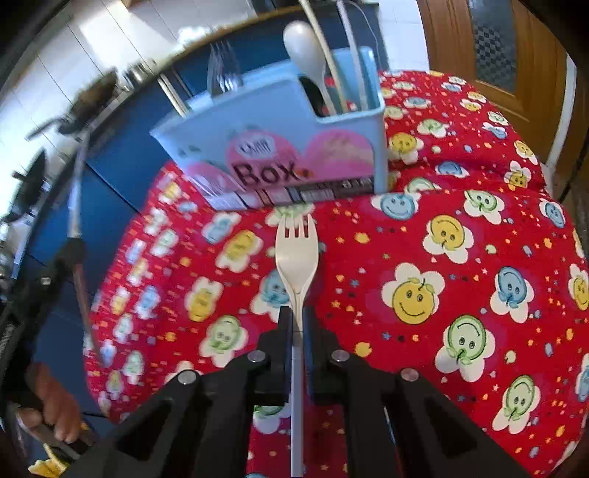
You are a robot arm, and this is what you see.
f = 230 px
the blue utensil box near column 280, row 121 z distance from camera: 128 mm
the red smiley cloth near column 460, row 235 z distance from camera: 126 mm
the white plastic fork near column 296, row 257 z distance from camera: 136 mm
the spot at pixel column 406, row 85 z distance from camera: 249 mm
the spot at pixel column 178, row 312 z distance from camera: 182 mm
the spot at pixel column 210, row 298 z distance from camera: 174 mm
